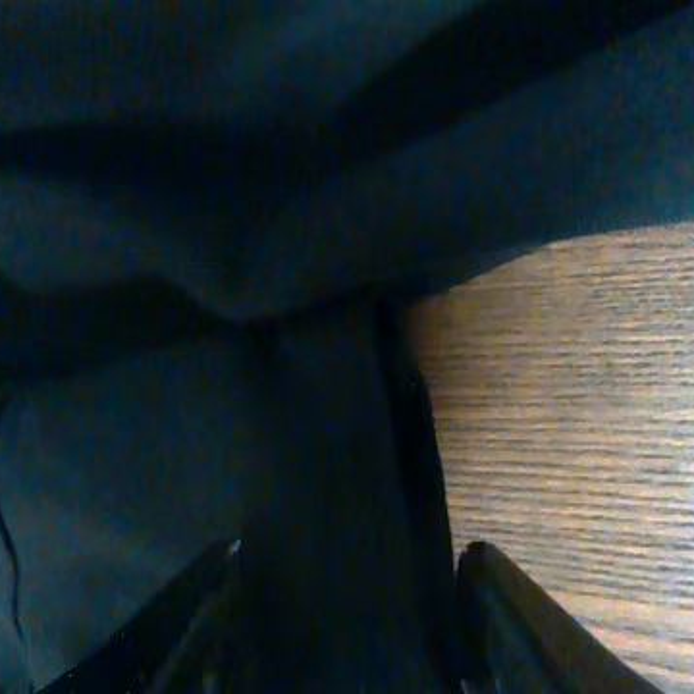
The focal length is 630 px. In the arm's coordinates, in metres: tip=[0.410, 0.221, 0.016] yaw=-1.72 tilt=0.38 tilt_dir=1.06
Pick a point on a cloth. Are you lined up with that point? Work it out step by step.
Cloth: pixel (106, 209)
Spot straight below the gripper: (367, 545)
Gap right in the picture ≈ -0.052 m
Gap up in the picture ≈ 0.052 m
Picture right, in the arm's axes = (cos(yaw), sin(yaw)) = (cos(-1.72), sin(-1.72)) = (-0.149, -0.989)
Picture up, in the arm's axes = (-sin(yaw), cos(yaw)) = (0.989, -0.149)
Move = gap right × picture right + gap up × picture up = -0.052 × (-0.149, -0.989) + 0.052 × (0.989, -0.149) = (0.059, 0.044) m
Goal = tip + move = (0.410, 0.221) + (0.059, 0.044) = (0.469, 0.265) m
Distance to move = √(0.059² + 0.044²) = 0.074 m
Lined up (within 0.02 m)? 0.074 ≥ 0.02, so no
